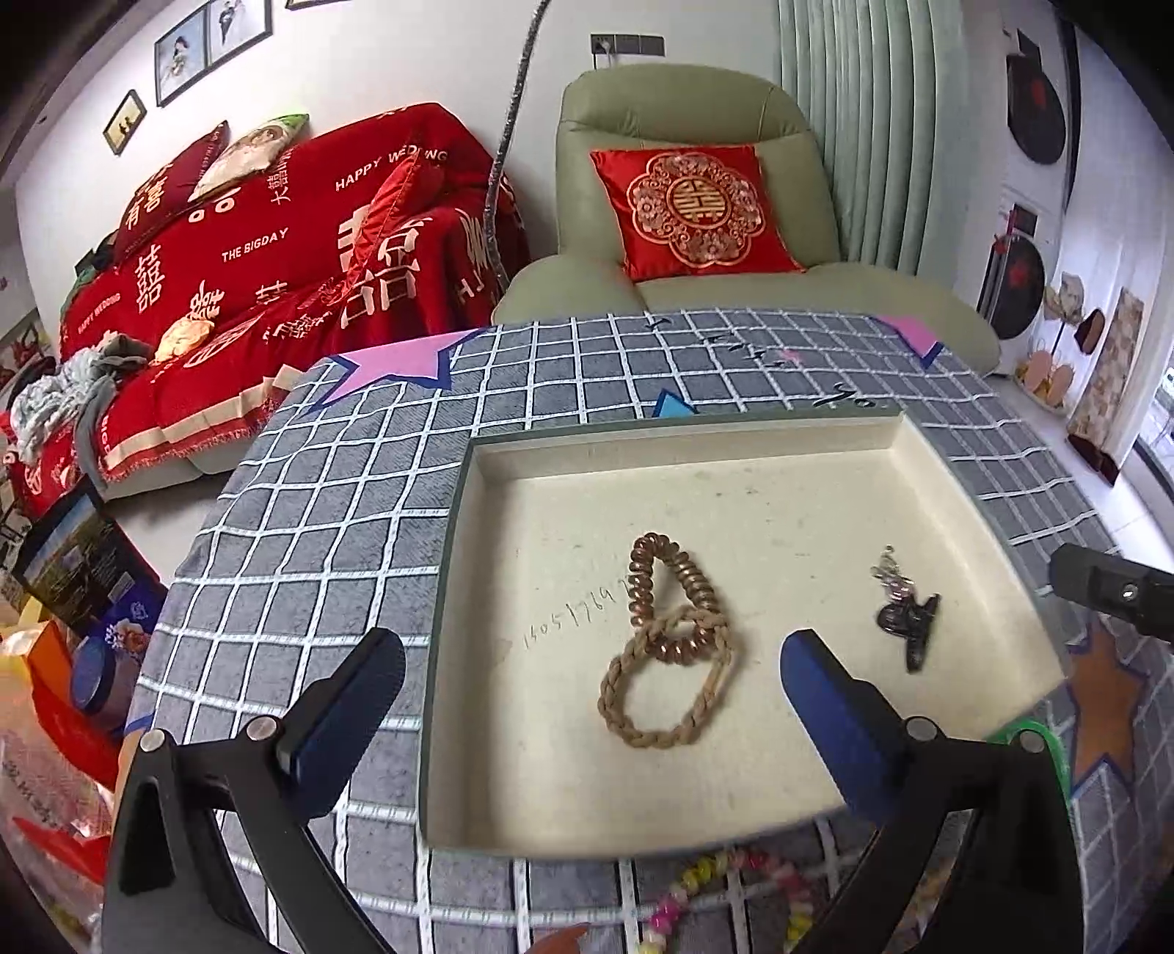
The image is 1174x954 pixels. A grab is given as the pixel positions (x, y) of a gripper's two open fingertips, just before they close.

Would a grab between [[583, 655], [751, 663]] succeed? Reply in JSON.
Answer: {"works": true}

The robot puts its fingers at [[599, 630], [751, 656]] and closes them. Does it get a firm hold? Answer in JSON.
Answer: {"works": true}

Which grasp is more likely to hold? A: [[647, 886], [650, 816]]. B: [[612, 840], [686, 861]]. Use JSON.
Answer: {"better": "A", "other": "too_narrow"}

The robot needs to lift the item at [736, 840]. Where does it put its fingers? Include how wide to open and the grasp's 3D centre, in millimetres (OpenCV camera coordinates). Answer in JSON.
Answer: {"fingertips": [[655, 819], [659, 881]], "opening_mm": 25, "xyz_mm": [23, 122, 124]}

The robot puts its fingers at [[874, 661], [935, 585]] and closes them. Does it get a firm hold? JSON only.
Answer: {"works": true}

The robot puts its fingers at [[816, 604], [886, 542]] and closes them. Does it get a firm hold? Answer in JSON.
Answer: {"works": false, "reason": "misses"}

